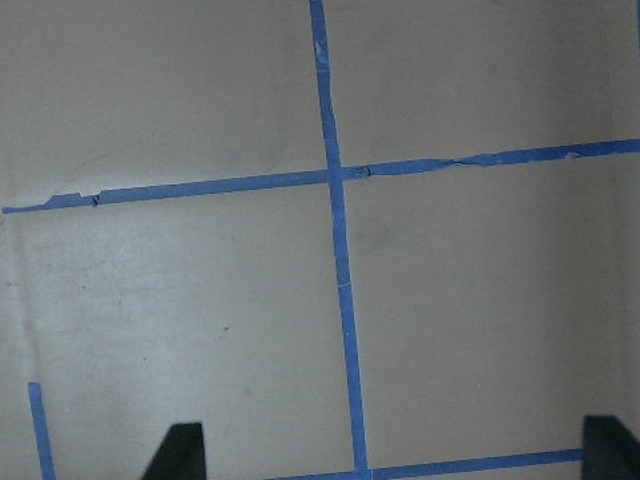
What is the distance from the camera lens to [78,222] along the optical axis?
46.9 cm

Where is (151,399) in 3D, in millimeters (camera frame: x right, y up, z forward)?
(-129, -122, 491)

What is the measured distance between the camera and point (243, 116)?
453 millimetres

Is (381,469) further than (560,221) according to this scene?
Yes

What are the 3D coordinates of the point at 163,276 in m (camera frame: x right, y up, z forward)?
(-0.117, -0.027, 0.474)

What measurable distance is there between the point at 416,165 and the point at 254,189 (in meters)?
0.12

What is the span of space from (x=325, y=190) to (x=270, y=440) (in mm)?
200

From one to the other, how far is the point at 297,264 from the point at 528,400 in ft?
0.69

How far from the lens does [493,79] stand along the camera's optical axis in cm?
44.4

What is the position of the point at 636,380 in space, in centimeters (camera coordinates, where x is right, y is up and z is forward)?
(24.6, -10.9, 47.9)

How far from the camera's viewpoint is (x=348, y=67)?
44.5 centimetres

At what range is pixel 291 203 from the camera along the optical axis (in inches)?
18.23

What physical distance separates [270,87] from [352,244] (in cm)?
13.0

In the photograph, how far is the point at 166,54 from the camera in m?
0.45

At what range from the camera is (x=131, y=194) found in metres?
0.47

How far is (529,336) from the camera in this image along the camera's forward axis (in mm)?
476

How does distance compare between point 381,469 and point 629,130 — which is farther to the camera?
point 381,469

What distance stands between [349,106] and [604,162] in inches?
7.65

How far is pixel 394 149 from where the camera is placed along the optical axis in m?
0.46

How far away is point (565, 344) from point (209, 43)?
1.148ft
